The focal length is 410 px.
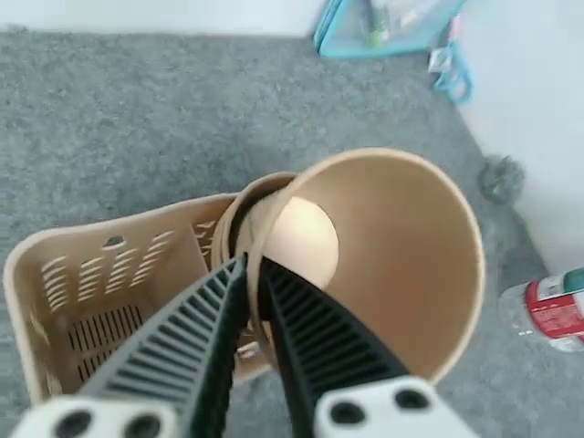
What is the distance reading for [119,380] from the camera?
8.3 cm

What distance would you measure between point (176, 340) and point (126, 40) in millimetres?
370

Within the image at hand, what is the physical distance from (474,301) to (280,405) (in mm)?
211

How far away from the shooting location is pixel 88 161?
13.71 inches

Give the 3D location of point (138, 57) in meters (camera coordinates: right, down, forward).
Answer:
(-0.136, -0.146, 0.389)

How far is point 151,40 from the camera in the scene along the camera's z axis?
0.397m

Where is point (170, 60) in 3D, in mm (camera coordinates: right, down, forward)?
(-110, -149, 402)

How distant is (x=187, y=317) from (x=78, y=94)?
32.5 centimetres

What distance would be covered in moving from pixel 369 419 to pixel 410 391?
0.036ft

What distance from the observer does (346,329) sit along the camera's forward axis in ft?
0.313

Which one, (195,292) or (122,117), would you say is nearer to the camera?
(195,292)

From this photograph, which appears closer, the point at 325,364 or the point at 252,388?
the point at 325,364

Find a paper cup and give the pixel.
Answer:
[402,265]

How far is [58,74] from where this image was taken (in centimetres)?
35.5

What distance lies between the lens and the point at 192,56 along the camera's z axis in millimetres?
413

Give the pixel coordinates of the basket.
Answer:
[91, 292]

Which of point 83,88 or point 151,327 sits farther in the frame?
point 83,88

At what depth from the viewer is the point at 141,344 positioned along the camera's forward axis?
0.298 feet

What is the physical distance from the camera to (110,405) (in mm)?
74
